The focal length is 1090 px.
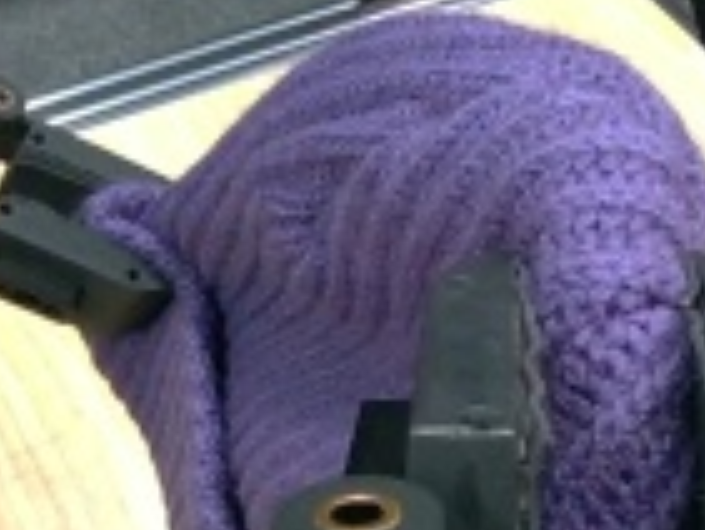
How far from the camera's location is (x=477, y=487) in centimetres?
7.6

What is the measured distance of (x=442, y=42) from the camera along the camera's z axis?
0.555 feet

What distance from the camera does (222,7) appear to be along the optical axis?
1537 mm

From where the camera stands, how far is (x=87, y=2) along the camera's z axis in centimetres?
153.5

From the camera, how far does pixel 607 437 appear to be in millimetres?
89

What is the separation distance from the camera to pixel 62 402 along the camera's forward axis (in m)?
0.42

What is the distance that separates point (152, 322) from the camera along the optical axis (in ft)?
0.76

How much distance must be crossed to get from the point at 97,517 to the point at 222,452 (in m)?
0.20

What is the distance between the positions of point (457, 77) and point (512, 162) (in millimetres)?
32

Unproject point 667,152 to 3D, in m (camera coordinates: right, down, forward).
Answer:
(0.039, -0.014, 0.131)

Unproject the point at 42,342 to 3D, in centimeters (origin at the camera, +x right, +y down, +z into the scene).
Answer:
(-11.6, 3.0, 43.7)

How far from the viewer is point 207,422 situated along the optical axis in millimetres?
206

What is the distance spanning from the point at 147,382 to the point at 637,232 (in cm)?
14.2

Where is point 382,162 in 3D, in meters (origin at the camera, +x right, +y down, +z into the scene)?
(0.005, -0.015, 0.162)

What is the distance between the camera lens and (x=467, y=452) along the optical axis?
76 millimetres

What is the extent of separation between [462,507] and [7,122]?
17.6cm
